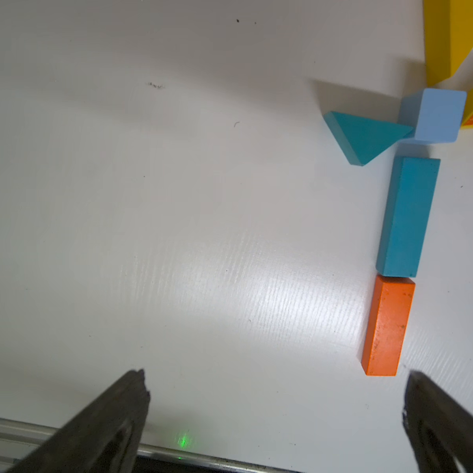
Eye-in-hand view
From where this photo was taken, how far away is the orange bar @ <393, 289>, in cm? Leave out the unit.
22.3
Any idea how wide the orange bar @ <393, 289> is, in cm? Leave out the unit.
3.2
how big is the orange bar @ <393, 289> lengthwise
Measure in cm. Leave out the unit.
9.1
